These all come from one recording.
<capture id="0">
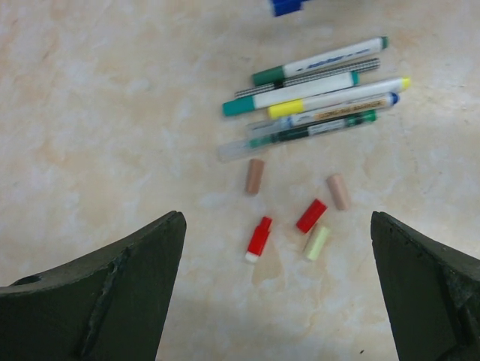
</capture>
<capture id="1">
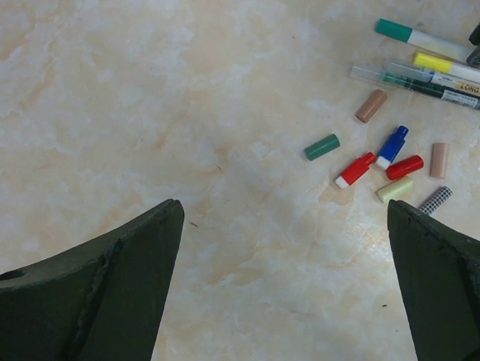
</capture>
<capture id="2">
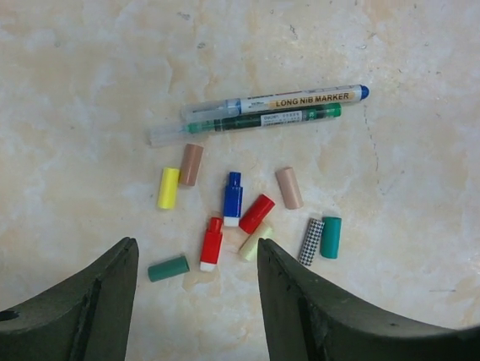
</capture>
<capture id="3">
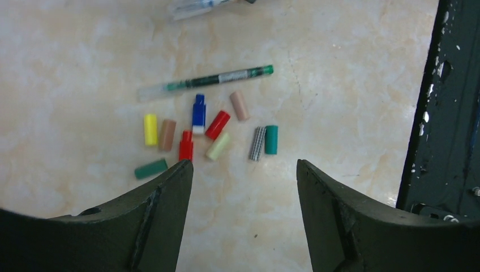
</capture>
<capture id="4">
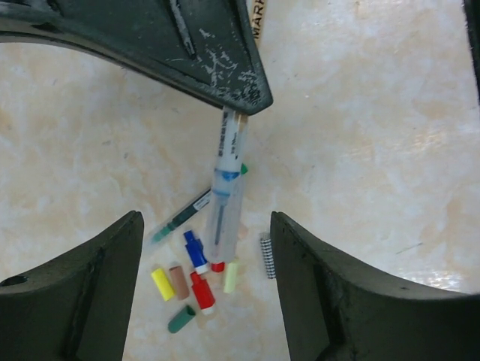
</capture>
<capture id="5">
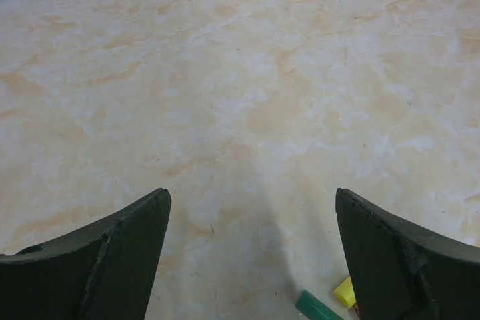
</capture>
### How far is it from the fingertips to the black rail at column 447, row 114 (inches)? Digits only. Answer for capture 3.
10.7

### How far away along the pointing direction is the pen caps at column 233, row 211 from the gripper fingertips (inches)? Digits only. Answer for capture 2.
3.4

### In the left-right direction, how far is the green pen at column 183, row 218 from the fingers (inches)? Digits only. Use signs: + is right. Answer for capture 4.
-0.8

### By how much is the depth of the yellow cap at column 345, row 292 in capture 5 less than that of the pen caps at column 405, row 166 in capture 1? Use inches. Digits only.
5.2

